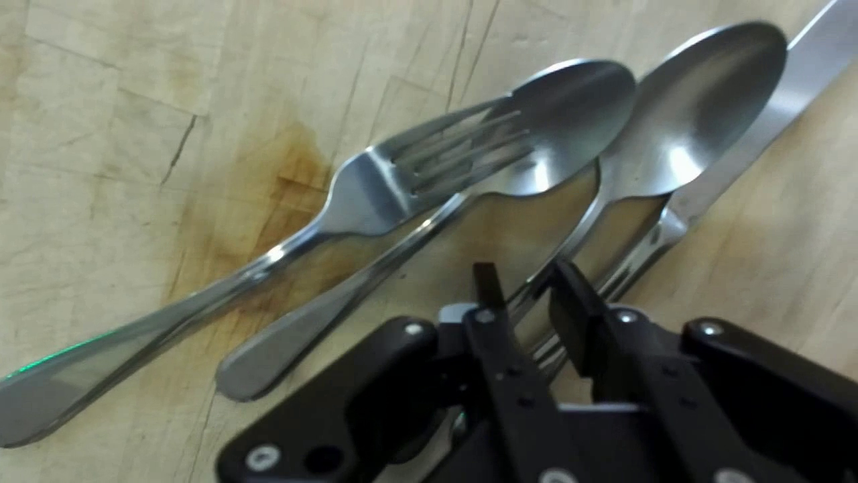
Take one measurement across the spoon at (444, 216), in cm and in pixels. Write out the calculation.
True span ≈ 17.3 cm
Endpoints: (227, 396), (624, 67)
Apparent span = √((624 − 227)² + (396 − 67)²) = 516 px
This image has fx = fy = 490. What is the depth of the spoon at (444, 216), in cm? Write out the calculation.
Distance = focal length × true span / apparent span = 490 × 17.3 / 516 = 16.4 cm
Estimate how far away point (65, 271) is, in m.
0.150
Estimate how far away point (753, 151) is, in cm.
17.9
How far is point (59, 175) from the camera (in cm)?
14.1
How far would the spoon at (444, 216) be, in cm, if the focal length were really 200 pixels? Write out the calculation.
Distance = focal length × true span / apparent span = 200 × 17.3 / 516 = 6.7 cm
